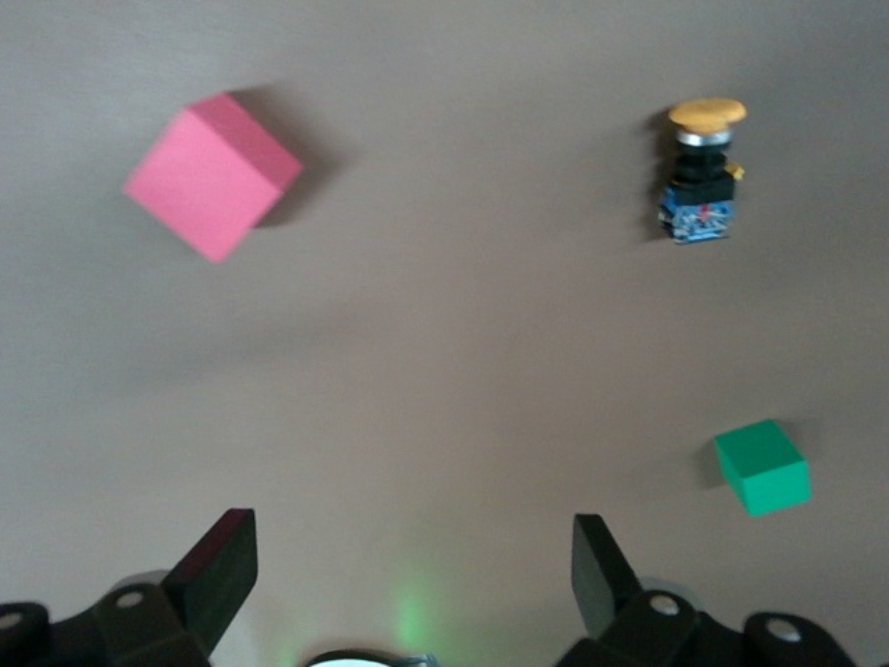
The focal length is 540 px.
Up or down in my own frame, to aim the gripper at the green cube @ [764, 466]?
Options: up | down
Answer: down
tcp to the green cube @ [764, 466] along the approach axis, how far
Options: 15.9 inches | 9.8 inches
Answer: 9.8 inches
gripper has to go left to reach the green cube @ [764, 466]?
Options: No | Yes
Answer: No
